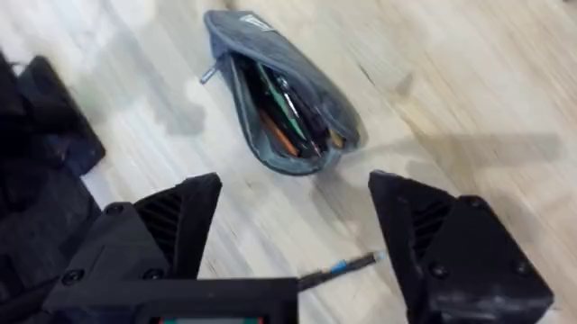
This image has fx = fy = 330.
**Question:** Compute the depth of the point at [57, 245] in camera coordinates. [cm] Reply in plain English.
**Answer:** The range from the camera to the point at [57, 245] is 179 cm.

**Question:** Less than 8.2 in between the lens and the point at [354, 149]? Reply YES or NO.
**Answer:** NO

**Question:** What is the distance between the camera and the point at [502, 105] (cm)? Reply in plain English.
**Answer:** The z-distance from the camera to the point at [502, 105] is 36 cm.

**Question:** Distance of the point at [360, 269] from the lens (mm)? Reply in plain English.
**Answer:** The point at [360, 269] is at a depth of 414 mm.

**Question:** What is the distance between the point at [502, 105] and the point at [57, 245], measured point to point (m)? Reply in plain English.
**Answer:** The Euclidean distance from the point at [502, 105] to the point at [57, 245] measures 2.15 m.

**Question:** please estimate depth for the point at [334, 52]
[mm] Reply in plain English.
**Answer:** The point at [334, 52] is at a depth of 406 mm.

